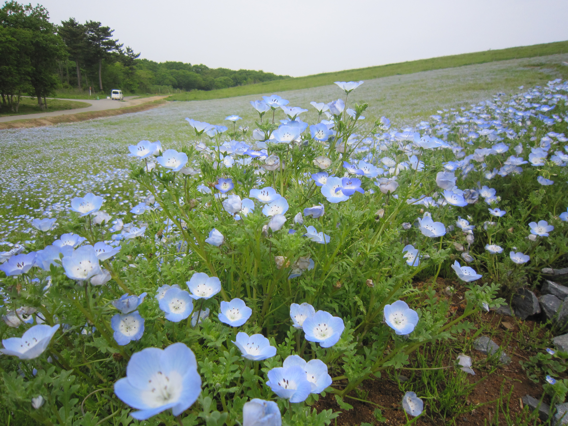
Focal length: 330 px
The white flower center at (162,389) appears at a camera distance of 0.114 m.
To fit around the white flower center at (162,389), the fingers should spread 0.015 m.
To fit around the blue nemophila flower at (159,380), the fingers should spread 0.028 m.
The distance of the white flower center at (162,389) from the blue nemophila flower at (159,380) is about 0.003 m.
